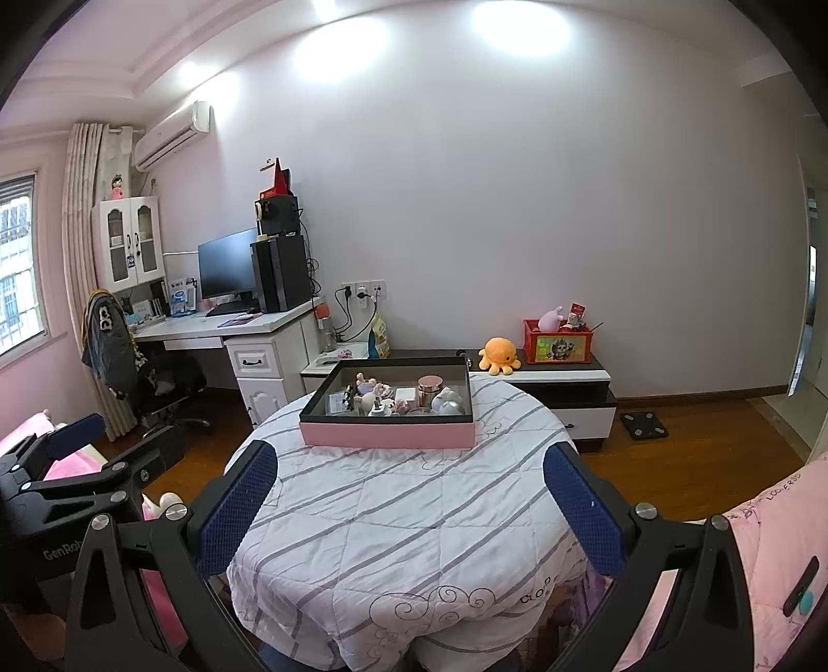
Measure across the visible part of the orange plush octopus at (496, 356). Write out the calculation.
True span ≈ 17.5 cm
Opposite edges: (479, 356), (517, 356)
Span in the image = 517 − 479 = 38 px
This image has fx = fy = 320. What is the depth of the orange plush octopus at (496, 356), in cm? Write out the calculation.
Distance from the camera = focal length × true span / span in the image = 320 × 17.5 / 38 = 147.4 cm
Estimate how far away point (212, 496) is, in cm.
7.5
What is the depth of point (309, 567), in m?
0.283
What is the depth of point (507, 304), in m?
1.594
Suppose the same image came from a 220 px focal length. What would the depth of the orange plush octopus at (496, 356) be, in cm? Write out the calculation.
Distance from the camera = focal length × true span / span in the image = 220 × 17.5 / 38 = 101.3 cm
